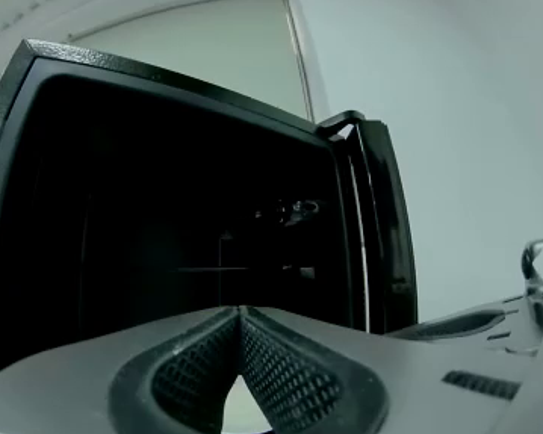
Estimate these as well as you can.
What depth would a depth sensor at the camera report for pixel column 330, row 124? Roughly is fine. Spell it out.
twenty-eight centimetres

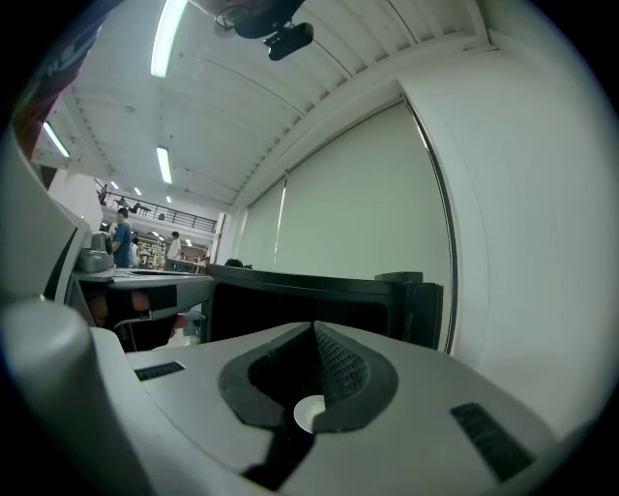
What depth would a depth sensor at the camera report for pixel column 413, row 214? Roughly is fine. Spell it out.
eighty-one centimetres

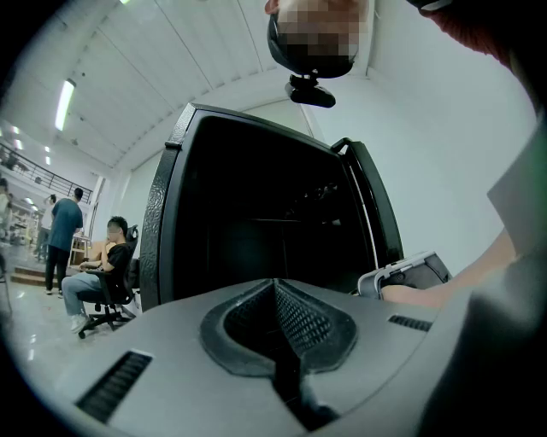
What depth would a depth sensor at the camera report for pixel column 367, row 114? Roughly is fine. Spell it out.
eighty-three centimetres

